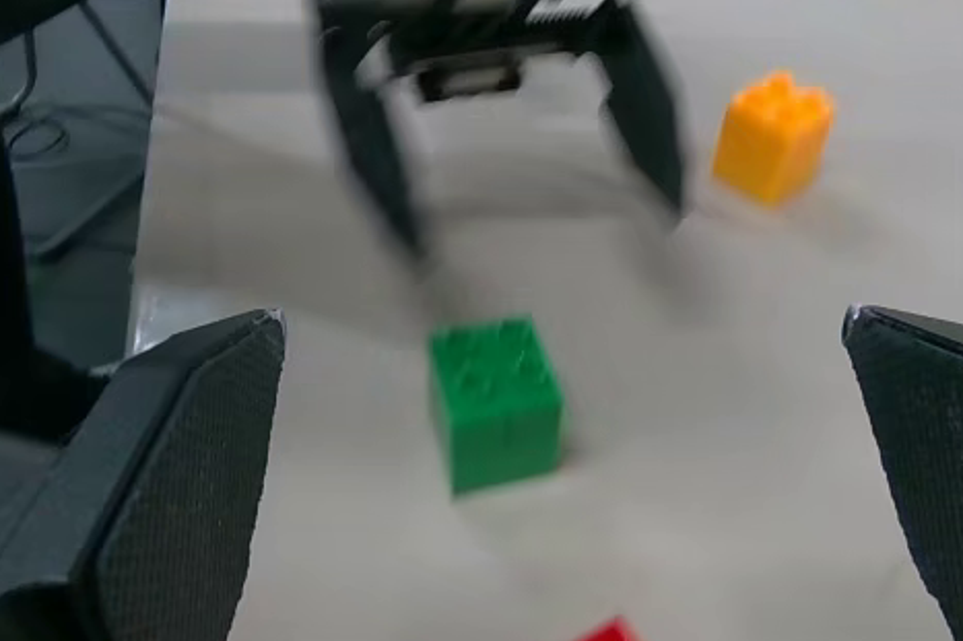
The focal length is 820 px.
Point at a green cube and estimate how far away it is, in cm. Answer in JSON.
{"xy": [495, 407], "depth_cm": 20.6}
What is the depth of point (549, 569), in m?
0.208
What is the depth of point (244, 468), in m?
0.085
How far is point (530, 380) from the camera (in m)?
0.210
